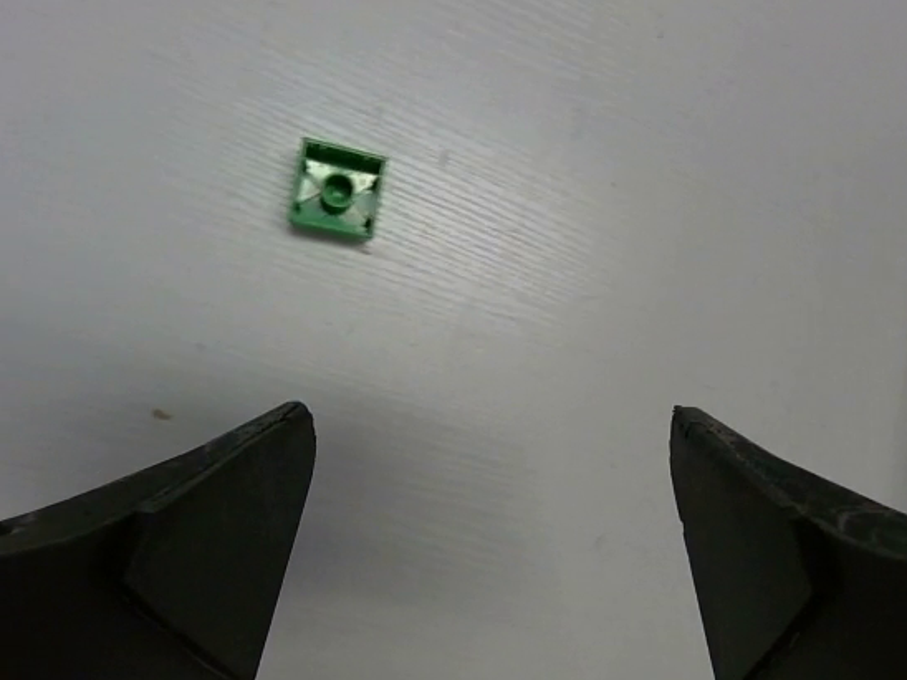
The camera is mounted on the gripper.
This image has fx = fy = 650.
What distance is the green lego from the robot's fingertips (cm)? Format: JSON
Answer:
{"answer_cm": 14.3}
